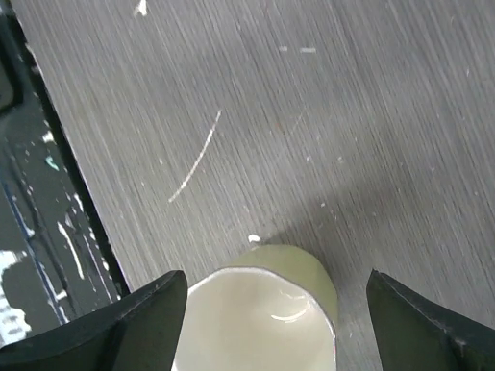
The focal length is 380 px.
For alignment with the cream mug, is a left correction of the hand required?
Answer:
Yep.
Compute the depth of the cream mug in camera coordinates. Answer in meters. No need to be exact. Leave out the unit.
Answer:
0.22
